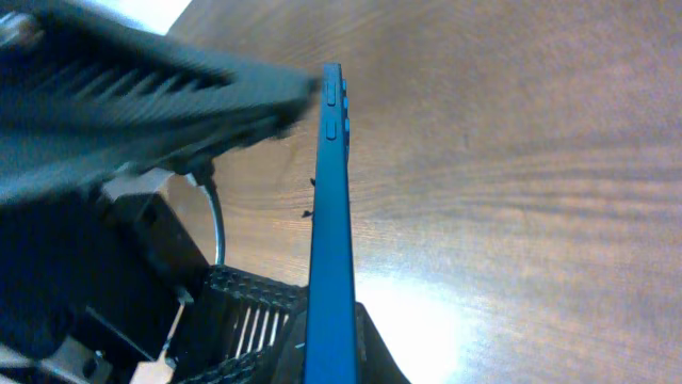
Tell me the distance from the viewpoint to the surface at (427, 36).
11.1 in.
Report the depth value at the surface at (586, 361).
7.8 in.
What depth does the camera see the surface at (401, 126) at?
11.8 in.
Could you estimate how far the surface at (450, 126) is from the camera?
10.4 in.
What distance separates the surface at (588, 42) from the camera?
7.8 in.
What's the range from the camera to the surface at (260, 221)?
18.7 in.
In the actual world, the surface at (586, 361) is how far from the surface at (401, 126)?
8.0 in.
